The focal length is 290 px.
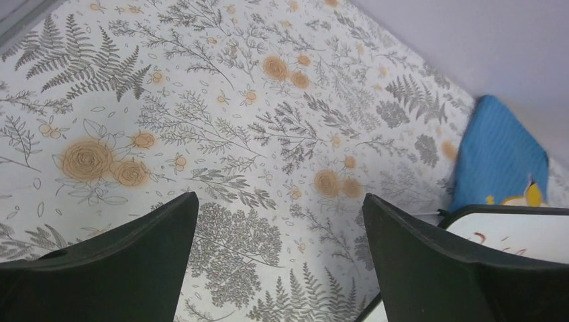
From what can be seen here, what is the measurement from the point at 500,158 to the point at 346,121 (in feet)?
1.197

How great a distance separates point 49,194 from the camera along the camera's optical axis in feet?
0.861

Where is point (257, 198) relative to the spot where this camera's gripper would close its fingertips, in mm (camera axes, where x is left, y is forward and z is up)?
(32, 197, -23)

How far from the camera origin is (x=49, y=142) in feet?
0.901

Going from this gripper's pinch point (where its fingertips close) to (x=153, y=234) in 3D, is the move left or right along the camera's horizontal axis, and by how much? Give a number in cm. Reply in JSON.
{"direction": "left", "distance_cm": 4.3}

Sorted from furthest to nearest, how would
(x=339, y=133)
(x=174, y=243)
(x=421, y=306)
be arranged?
(x=339, y=133)
(x=174, y=243)
(x=421, y=306)

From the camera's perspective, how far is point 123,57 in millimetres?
330

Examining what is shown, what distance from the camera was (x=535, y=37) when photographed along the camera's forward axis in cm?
49.4

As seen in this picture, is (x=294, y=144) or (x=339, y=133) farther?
(x=339, y=133)

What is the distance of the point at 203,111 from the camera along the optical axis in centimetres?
35.1

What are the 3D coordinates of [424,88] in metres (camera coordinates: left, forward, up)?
(-0.271, 0.561, 0.147)

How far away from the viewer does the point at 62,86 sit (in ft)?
0.965

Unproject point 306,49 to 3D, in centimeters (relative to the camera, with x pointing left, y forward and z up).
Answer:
(-3.3, 45.7, 18.1)

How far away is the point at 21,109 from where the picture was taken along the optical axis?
274 millimetres

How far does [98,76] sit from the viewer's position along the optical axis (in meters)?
0.313

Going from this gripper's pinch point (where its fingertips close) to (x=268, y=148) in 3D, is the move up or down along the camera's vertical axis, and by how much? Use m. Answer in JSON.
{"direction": "up", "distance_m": 0.039}

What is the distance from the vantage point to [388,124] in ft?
1.592

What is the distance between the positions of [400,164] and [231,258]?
1.004 ft

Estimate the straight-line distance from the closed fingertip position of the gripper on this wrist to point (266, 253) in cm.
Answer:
20.1

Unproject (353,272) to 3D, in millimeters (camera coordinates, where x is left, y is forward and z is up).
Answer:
(-87, 371, -139)

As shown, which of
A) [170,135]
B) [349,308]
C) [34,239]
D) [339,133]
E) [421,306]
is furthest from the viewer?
[339,133]

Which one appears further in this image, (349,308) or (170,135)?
(349,308)

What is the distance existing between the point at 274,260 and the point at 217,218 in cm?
8.3

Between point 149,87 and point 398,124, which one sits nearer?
point 149,87

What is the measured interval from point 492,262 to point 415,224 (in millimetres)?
36

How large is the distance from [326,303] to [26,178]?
33.4cm

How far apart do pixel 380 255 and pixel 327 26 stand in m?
0.464
